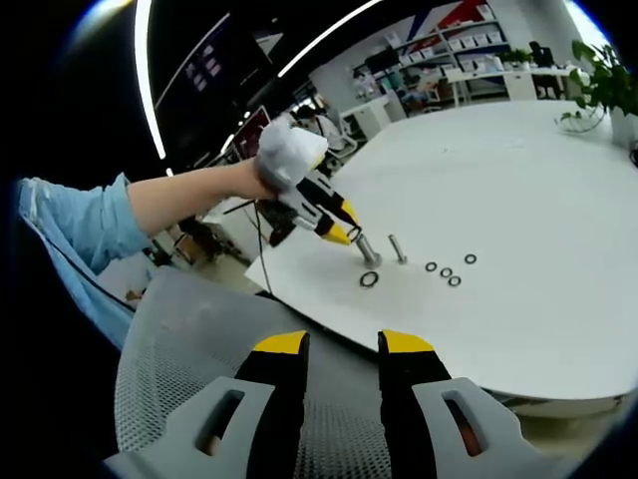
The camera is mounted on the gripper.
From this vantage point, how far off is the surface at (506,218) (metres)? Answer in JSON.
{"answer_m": 0.3}
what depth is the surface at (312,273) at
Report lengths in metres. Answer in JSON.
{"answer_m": 0.5}
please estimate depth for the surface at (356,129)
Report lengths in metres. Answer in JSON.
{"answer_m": 3.4}
